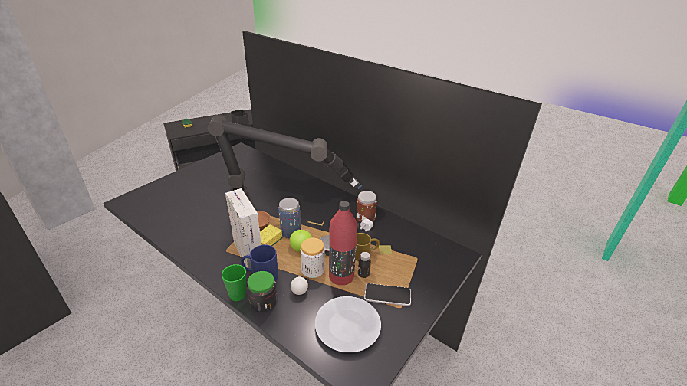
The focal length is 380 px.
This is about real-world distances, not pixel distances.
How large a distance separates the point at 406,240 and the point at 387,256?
0.122 meters

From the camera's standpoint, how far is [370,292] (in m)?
1.264

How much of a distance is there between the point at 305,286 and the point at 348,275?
0.483ft

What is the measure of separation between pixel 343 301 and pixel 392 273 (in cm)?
21.8

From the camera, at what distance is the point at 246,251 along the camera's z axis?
1288 millimetres

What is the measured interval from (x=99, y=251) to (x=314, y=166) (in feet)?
5.124

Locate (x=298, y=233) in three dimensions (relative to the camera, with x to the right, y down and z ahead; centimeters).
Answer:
(-16.3, 14.7, 139.5)

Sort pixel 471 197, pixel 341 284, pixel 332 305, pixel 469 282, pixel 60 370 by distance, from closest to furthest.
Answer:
pixel 332 305 < pixel 341 284 < pixel 471 197 < pixel 469 282 < pixel 60 370

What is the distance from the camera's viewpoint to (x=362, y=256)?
4.231 ft

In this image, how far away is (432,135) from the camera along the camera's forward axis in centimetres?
147.5

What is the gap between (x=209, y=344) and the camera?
192.6 centimetres

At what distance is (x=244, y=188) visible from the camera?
5.561 feet

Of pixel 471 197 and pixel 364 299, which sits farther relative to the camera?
pixel 471 197

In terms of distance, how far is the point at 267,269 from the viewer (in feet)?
4.112

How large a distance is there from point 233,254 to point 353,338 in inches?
21.68

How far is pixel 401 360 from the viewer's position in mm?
1080

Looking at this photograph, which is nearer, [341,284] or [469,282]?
[341,284]

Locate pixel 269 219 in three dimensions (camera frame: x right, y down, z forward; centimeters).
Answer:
(-29.4, 10.5, 152.3)

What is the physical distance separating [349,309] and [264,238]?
1.396 ft

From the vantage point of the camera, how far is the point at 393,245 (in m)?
1.472

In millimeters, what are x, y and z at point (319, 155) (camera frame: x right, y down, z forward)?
(-90, -141, 1423)

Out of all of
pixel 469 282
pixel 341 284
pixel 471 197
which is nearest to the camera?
pixel 341 284
